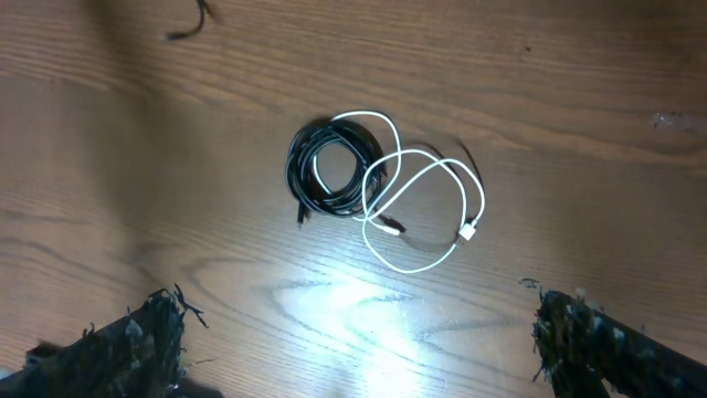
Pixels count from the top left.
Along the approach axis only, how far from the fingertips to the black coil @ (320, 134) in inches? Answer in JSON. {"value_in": 12.3}
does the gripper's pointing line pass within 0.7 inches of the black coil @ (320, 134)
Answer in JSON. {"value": false}
